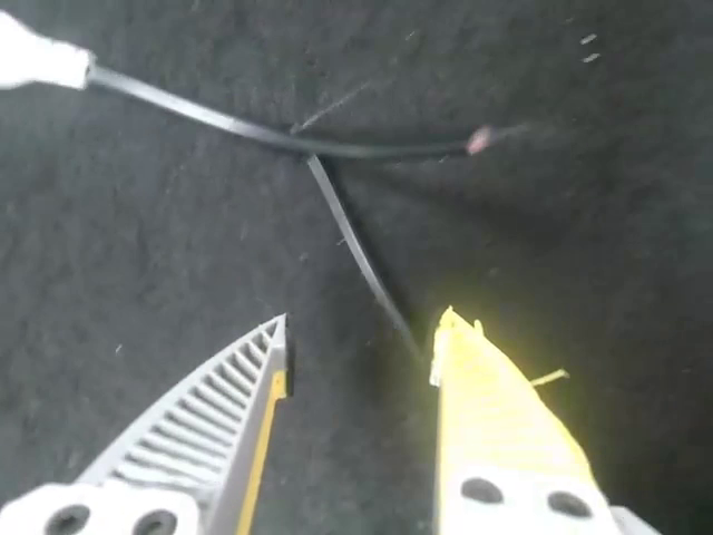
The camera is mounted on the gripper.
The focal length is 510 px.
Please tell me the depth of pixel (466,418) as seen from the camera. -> I'd say 0.091m.
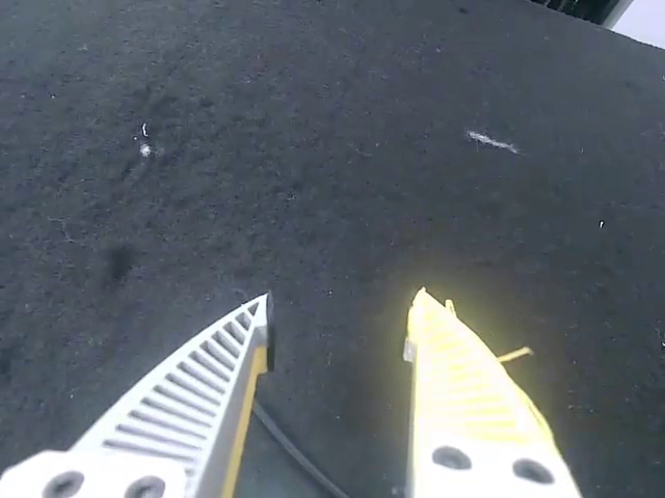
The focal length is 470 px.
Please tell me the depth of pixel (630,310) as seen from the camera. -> I'd say 0.234m.
